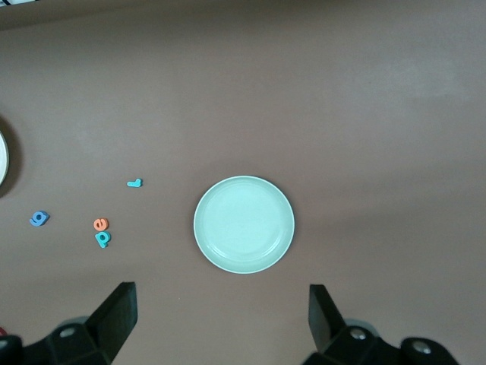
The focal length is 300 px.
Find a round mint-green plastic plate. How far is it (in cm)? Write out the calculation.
Pixel: (244, 217)
Opposite edges: (194, 224), (294, 224)
Size in pixels = 294 - 194 = 100 px
Actual size: about 19.8 cm
Depth = focal length * actual size / size in pixels = 300 * 19.8 / 100 = 59.4 cm
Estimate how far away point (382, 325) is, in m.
0.630
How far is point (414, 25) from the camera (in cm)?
55.9
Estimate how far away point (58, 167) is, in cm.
58.5
